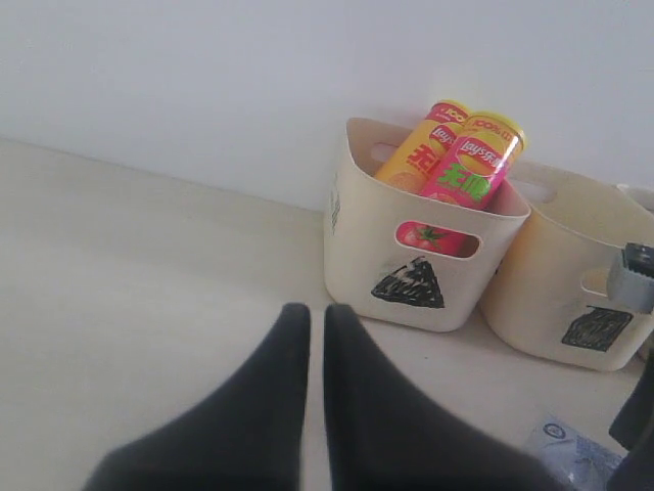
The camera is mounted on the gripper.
Q1. Checking: how far is the square bin seen at (x=552, y=297) from my camera right now?
[A] 0.127 m [B] 0.914 m [C] 0.473 m [D] 0.245 m
A1. C

Q2. From the viewpoint of this shot, is the point at (x=584, y=431) under 0.3 m away?
[A] Yes [B] No
A2. B

Q3. depth of the yellow-and-red can seen at (x=419, y=153) relative to the triangle bin seen at (x=358, y=235), how much more
[A] 0.059 m [B] 0.106 m
A3. B

